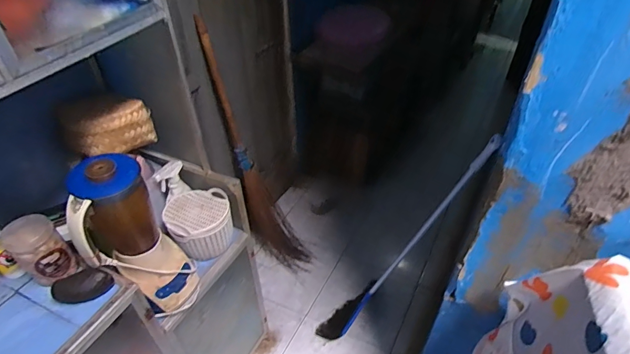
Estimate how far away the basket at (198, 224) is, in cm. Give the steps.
Opposite edges: (199, 189), (199, 261)
Physical span ≈ 20.5 cm
Apparent span = 261 - 189 = 72 px
Focal length ≈ 390 px
Depth = focal length · physical span / apparent span = 390 · 20.5 / 72 = 111.0 cm
